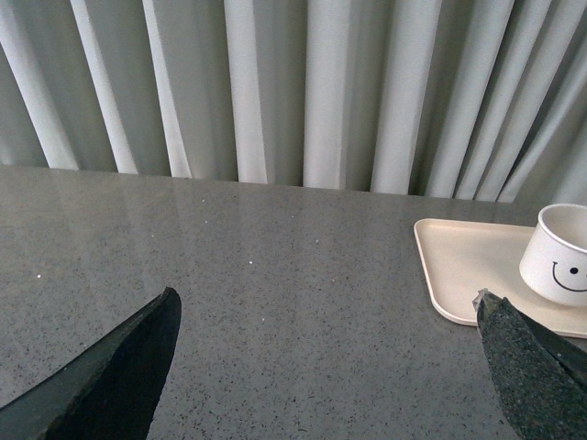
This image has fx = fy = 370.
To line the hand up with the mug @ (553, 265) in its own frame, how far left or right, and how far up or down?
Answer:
27.9 centimetres to the right / 16.9 centimetres down.
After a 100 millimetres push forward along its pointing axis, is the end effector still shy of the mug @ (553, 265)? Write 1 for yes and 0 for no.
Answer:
1
